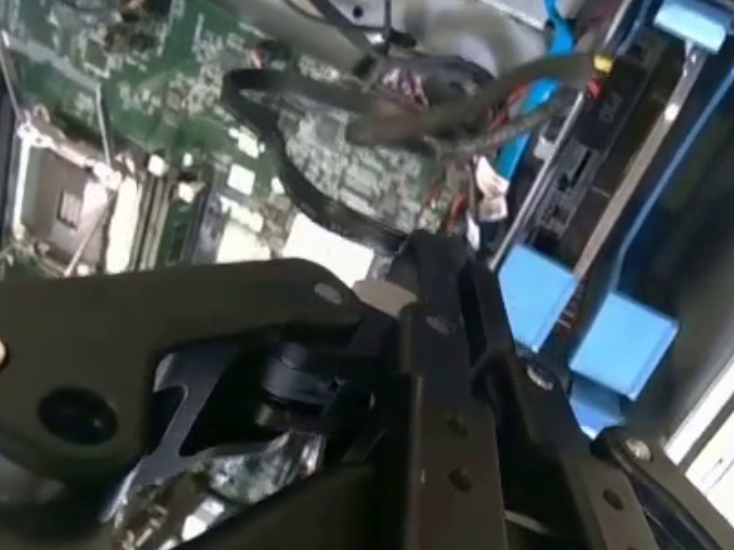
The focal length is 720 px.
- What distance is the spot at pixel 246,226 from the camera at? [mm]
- 395 mm.
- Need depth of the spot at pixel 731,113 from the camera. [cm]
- It's about 28.9 cm away.
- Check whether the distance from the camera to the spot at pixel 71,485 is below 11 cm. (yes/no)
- Yes.
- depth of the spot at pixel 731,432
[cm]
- Somewhere near 35.9 cm.
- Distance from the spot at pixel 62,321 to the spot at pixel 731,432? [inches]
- Looks like 14.3 in.
